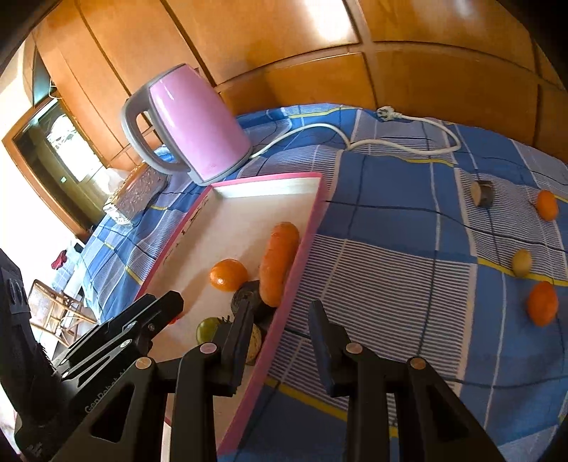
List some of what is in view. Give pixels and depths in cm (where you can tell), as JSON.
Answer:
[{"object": "yellowish fruit", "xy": [522, 262]}, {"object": "carrot", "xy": [278, 259], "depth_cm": 18.4}]

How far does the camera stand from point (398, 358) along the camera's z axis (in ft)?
0.425

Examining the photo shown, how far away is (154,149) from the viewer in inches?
29.59

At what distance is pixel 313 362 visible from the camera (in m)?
0.152

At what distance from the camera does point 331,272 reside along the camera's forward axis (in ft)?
0.647

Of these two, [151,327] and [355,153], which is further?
[355,153]

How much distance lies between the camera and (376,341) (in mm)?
145

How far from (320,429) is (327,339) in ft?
0.326

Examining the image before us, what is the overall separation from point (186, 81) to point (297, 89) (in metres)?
0.239

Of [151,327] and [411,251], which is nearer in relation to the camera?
[151,327]

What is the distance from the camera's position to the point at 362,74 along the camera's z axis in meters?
0.300

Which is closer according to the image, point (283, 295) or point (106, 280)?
point (283, 295)

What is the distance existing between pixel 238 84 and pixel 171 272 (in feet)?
1.510

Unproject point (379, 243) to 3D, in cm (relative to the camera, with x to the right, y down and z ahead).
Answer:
(9.8, -0.5, 19.8)

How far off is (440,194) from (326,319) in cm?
22.0

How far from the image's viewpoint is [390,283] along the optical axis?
0.171m

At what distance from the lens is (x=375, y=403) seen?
48 mm

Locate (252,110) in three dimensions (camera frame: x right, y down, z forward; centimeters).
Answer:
(-6.8, -34.8, 47.3)
